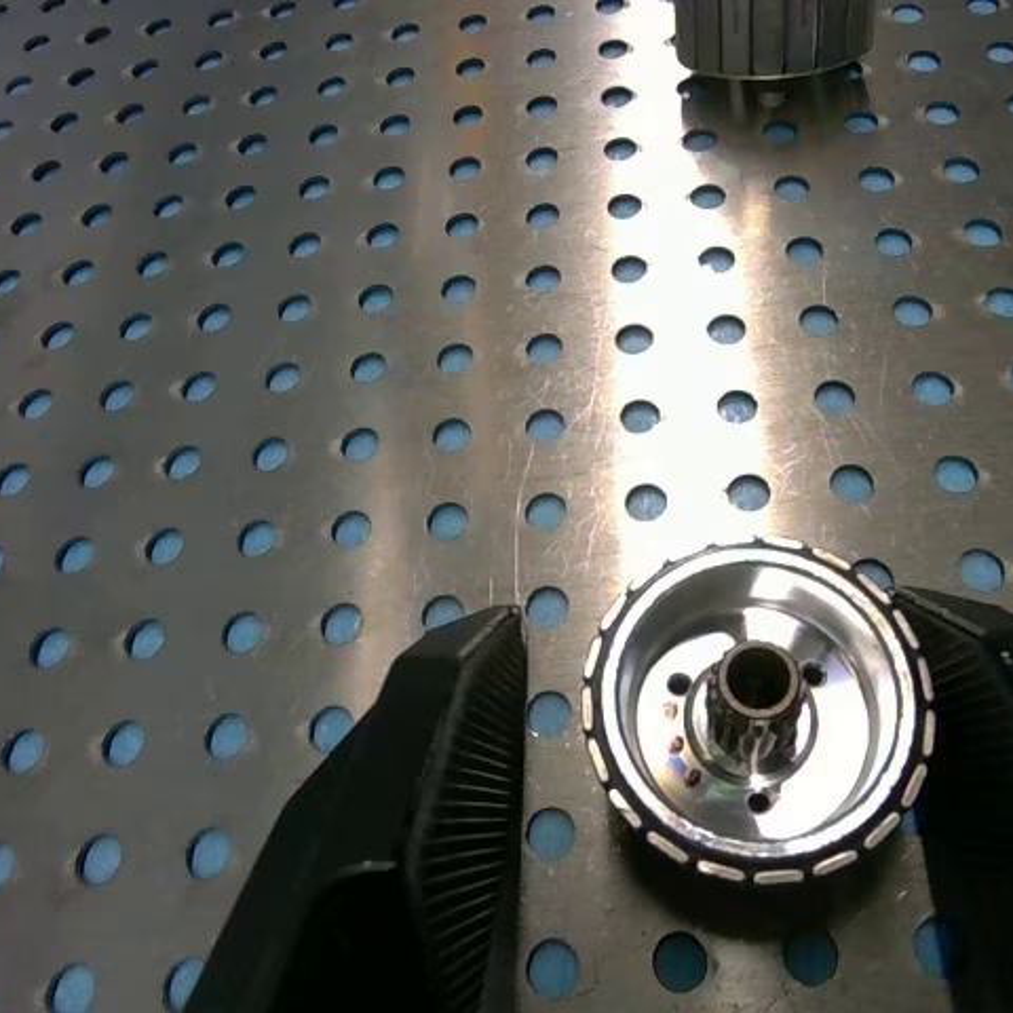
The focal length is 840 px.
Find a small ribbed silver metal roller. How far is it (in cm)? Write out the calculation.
Pixel: (724, 36)
Opposite edges: (676, 39), (870, 39)
Span in pixels = 870 − 676 = 194 px
Real span ≈ 3.9 cm
Distance = focal length × real span / span in pixels = 840 × 3.9 / 194 = 16.9 cm
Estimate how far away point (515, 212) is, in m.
0.159
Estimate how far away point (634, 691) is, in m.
0.096
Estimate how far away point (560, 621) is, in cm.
12.2
